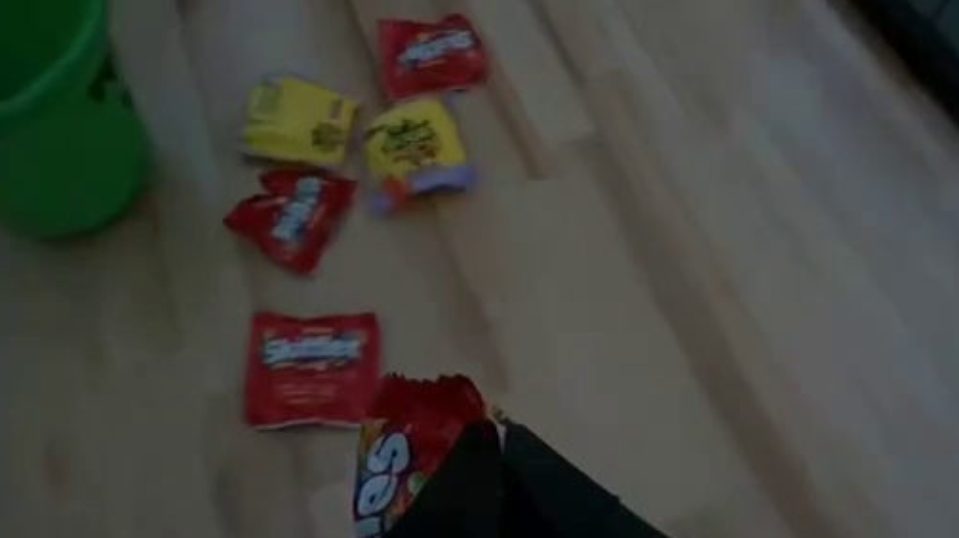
The breadth of the yellow foil candy packet at pixel x=297, y=115 is about 7.6 centimetres.
The segment joining the yellow foil candy packet at pixel x=297, y=115 and the red candy packet at pixel x=286, y=217 has a length of 8.9 centimetres.
